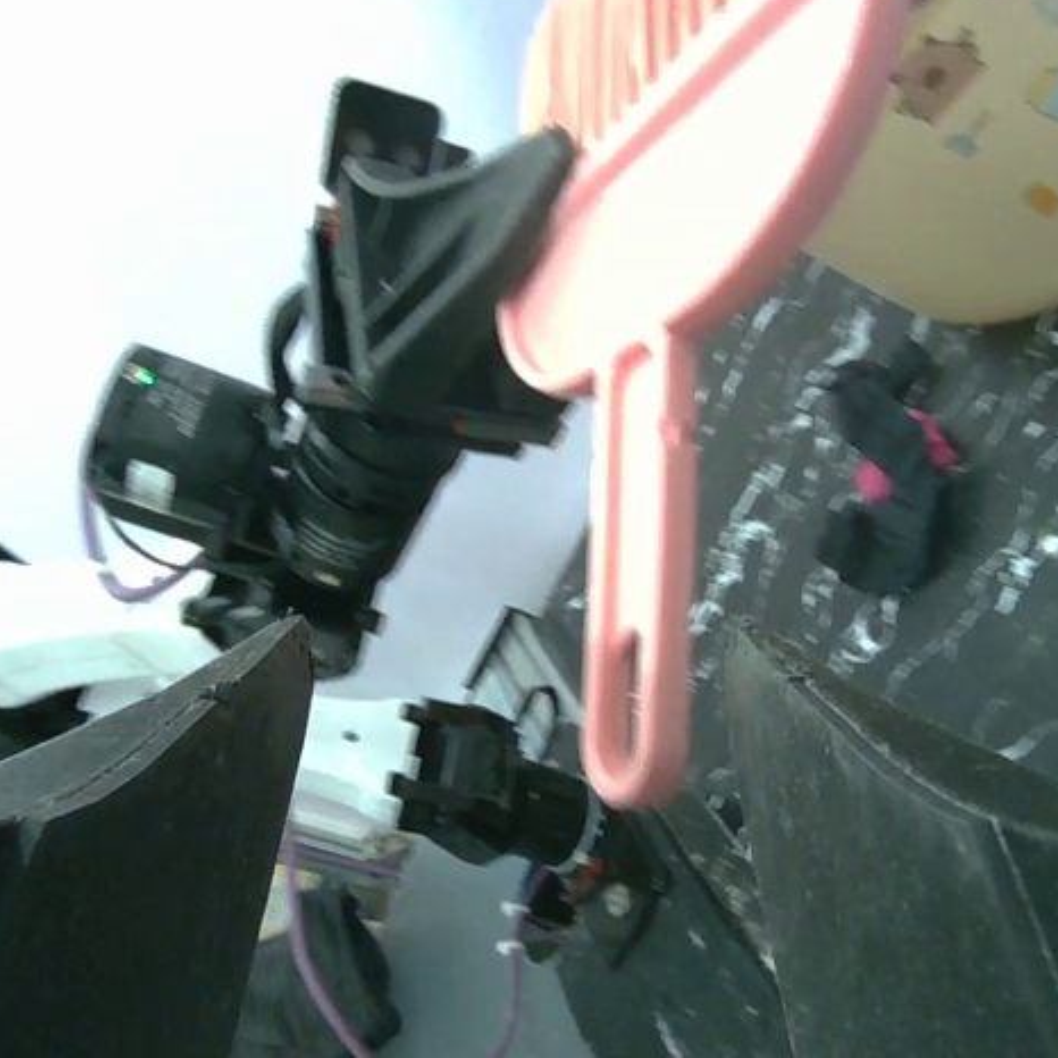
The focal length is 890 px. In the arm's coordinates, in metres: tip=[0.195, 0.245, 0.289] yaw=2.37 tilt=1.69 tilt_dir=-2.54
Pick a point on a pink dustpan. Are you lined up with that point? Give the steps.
Pink dustpan: at (716, 94)
Where the gripper would land if lowered vertically: (580, 669)
Gap right in the picture: about 0.080 m
Gap up in the picture: about 0.060 m
Picture right, in the arm's axes = (cos(yaw), sin(yaw)) = (cos(2.37), sin(2.37)) = (-0.717, 0.697)
Picture up, in the arm's axes = (-sin(yaw), cos(yaw)) = (-0.697, -0.717)
Move = gap right * picture right + gap up * picture up = 0.080 * (-0.717, 0.697) + 0.060 * (-0.697, -0.717) = (-0.099, 0.013) m
Target = tip + move = (0.195, 0.245) + (-0.099, 0.013) = (0.096, 0.258) m
Length of the move = sqrt((-0.099)^2 + 0.013^2) = 0.100 m
Lined up (within 0.02 m)? 0.100 >= 0.02, so no
